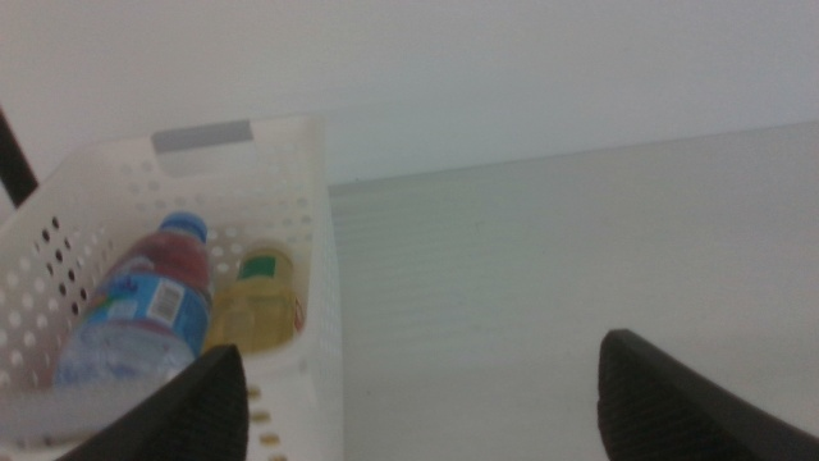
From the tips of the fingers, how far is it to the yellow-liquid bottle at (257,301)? around 28.9 cm
